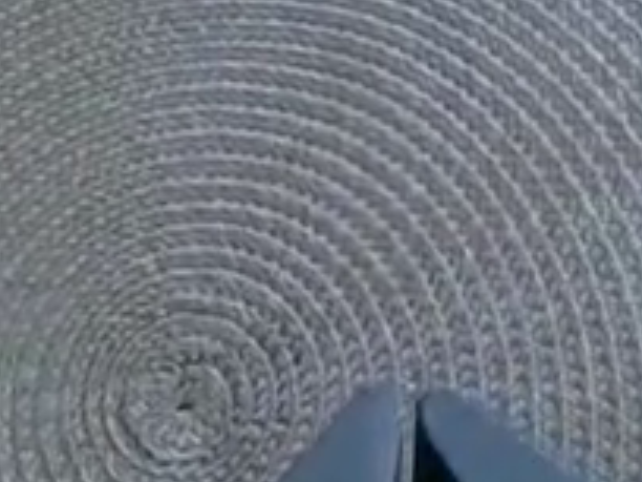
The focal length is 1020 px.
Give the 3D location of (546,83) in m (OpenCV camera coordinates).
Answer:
(0.049, -0.034, 0.222)

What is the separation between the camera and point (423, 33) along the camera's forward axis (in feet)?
0.754

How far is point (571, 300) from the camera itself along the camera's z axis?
8.15 inches

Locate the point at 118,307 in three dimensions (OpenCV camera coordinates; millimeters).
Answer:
(-43, 14, 219)

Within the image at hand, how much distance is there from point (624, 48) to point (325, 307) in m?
0.085

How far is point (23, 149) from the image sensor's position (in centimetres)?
23.4

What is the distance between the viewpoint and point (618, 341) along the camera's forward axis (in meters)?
0.203

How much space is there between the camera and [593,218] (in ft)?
0.694

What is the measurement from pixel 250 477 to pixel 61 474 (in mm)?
40

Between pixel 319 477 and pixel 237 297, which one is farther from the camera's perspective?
pixel 237 297

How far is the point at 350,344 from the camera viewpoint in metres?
0.210

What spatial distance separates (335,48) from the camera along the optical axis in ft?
0.759

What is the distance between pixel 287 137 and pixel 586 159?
64 mm

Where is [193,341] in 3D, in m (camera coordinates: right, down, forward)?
(-0.027, 0.021, 0.215)

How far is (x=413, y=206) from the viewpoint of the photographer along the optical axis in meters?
0.218

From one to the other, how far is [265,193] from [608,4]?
3.38 inches

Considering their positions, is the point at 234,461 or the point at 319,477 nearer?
the point at 319,477

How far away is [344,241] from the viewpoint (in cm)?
21.7

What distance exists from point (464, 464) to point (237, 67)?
6.36 inches

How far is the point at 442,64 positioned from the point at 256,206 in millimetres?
52

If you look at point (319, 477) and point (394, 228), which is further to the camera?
point (394, 228)
